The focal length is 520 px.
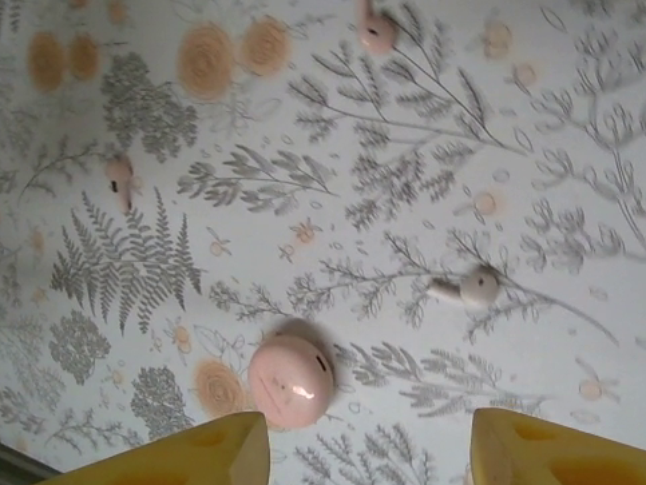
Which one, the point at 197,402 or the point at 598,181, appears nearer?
the point at 598,181

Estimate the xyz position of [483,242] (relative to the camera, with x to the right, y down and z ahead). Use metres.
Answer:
(0.070, 0.000, 0.225)

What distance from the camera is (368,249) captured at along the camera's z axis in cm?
25.6

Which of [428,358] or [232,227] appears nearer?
[428,358]

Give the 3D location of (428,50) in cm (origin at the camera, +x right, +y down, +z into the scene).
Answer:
(4.6, -8.4, 22.4)

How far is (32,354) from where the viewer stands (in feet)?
1.440

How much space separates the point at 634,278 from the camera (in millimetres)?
194

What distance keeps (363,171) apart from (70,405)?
32.0 centimetres

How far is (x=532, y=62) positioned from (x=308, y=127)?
111 millimetres

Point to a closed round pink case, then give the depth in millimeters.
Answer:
(292, 377), 269 millimeters

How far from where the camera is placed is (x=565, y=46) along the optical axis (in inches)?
7.65

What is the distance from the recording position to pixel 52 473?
0.455 metres

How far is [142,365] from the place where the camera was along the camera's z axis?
0.365m

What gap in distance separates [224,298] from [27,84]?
22.2 centimetres

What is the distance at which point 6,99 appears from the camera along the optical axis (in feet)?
1.315

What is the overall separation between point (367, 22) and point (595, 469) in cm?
20.4

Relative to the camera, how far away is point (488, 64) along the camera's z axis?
21.1 centimetres

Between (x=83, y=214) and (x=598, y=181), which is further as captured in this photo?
(x=83, y=214)
